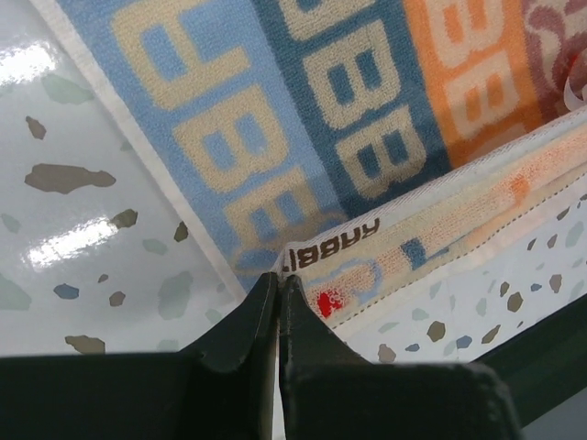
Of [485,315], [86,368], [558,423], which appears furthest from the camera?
[558,423]

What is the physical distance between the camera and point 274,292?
120 millimetres

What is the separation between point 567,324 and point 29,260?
37.8 cm

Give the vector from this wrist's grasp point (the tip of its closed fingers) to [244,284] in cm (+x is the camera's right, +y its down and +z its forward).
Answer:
(-2.0, 0.8, 3.8)

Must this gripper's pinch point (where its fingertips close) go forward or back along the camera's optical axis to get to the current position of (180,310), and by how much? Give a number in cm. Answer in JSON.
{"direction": "forward", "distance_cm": 3.1}

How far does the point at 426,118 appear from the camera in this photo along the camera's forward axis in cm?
17.9

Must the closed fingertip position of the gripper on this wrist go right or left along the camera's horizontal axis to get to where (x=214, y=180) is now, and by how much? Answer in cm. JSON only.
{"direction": "left", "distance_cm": 3.0}

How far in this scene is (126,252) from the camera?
0.161 metres

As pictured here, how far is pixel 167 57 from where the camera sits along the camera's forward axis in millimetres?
139

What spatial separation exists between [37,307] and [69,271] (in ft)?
0.072

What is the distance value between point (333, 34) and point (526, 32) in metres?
0.106

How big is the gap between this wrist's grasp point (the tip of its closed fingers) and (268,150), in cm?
5.9

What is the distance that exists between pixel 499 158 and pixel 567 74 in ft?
0.335

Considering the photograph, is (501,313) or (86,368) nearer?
(86,368)

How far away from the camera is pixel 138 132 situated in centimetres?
14.5

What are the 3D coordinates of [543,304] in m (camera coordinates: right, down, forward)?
(0.194, 0.065, 0.281)

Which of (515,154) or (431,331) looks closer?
(515,154)

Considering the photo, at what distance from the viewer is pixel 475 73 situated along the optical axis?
17.7 cm

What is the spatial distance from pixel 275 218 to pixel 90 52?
0.100 m

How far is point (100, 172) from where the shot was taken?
0.146 m

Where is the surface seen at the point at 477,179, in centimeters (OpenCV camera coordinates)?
(7.4, -1.8, 14.8)

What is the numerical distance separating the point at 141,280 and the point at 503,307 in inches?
9.83

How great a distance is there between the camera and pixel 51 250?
150 mm

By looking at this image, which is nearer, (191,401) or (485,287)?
(191,401)

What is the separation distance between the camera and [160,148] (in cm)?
14.9

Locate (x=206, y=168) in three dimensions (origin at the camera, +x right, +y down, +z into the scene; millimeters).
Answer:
(-41, -24, 158)

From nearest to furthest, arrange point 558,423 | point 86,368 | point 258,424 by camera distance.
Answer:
point 86,368
point 258,424
point 558,423
